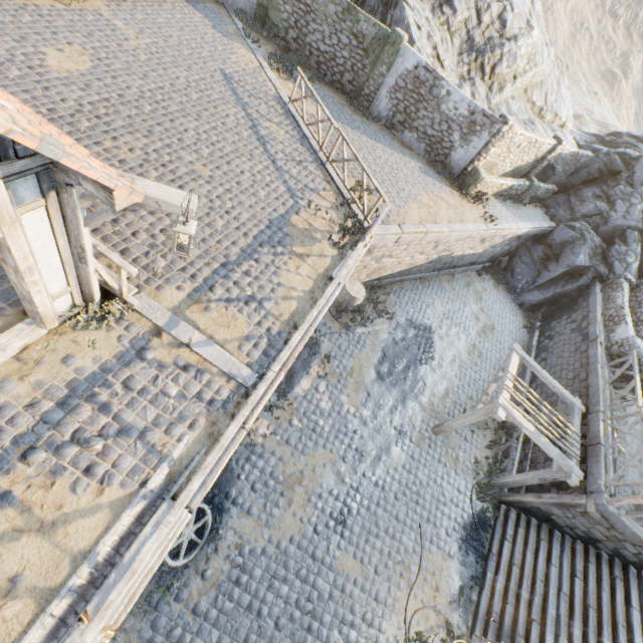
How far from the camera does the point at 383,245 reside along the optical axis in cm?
1171

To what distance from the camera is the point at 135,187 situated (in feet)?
11.8

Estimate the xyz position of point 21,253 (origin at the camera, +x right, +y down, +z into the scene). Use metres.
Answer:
(-3.64, -0.82, 3.91)

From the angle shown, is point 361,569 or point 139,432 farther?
point 361,569

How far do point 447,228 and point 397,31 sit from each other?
8735mm

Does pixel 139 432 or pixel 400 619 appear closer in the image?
pixel 139 432

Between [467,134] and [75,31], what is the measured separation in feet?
49.6

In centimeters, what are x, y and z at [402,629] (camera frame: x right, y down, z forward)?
(205, 780, 814)

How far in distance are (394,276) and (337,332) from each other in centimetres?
456

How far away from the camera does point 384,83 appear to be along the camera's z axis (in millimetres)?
15055

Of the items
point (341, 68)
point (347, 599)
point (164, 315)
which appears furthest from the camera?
point (341, 68)

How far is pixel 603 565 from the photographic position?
9.60 m

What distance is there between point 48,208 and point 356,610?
1028 cm

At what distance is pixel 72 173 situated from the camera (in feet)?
11.3

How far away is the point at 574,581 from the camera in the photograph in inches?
370

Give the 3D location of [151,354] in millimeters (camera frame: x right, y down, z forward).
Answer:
(-3060, 587, 5777)

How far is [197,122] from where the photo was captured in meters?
9.85

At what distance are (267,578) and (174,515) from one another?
207 inches

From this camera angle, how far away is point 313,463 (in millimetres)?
9344

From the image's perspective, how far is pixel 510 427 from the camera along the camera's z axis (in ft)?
43.0

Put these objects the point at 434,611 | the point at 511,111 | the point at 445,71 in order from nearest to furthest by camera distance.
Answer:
the point at 434,611 < the point at 445,71 < the point at 511,111

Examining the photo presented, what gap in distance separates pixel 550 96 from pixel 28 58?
29606mm

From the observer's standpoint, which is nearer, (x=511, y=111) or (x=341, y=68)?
(x=341, y=68)
